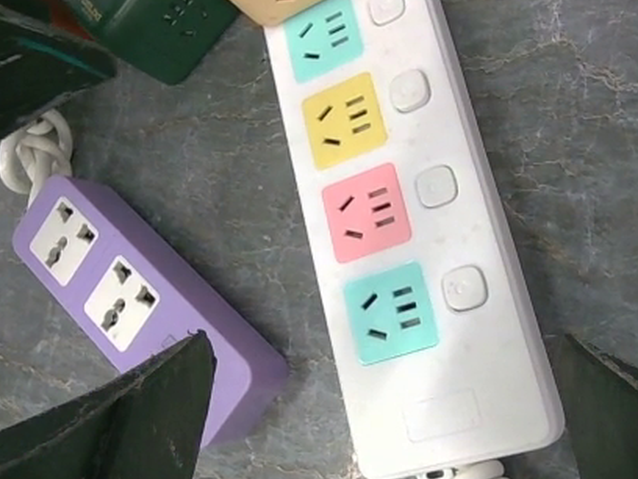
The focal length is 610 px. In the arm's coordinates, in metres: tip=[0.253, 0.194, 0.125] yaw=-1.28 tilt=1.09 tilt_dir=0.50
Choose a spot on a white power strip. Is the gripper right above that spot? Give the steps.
White power strip: pixel (427, 232)
Spot straight below the gripper: (472, 359)
Error right in the picture ≈ -0.016 m
Error up in the picture ≈ 0.049 m
Picture right, in the arm's axes = (cos(yaw), sin(yaw)) = (cos(-1.28), sin(-1.28)) = (0.287, -0.958)
Picture up, in the arm's axes = (-sin(yaw), cos(yaw)) = (0.958, 0.287)
Move = error right · picture right + error up · picture up = -0.016 · (0.287, -0.958) + 0.049 · (0.958, 0.287) = (0.042, 0.029) m
New position = tip + move = (0.253, 0.194) + (0.042, 0.029) = (0.295, 0.223) m
Length of the move = √(0.042² + 0.029²) = 0.051 m
Lined up (within 0.02 m)? 0.051 ≥ 0.02, so no
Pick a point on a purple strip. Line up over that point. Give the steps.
Purple strip: pixel (130, 288)
Spot straight below the gripper: (472, 359)
Error right in the picture ≈ -0.161 m
Error up in the picture ≈ 0.036 m
Picture right, in the arm's axes = (cos(yaw), sin(yaw)) = (cos(-1.28), sin(-1.28)) = (0.287, -0.958)
Picture up, in the arm's axes = (-sin(yaw), cos(yaw)) = (0.958, 0.287)
Move = error right · picture right + error up · picture up = -0.161 · (0.287, -0.958) + 0.036 · (0.958, 0.287) = (-0.012, 0.165) m
New position = tip + move = (0.253, 0.194) + (-0.012, 0.165) = (0.241, 0.359) m
Length of the move = √((-0.012)² + 0.165²) = 0.165 m
Lined up before moving (within 0.02 m)? 0.165 ≥ 0.02, so no
